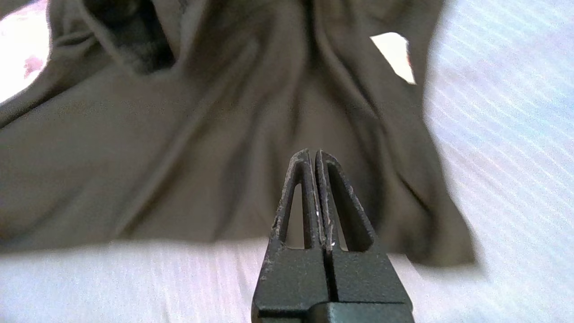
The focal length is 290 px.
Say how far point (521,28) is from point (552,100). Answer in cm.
4.5
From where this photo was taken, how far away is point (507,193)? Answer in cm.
17.5
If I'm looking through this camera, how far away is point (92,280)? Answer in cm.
19.5
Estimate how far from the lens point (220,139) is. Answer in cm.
17.0
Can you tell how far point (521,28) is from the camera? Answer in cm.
16.1
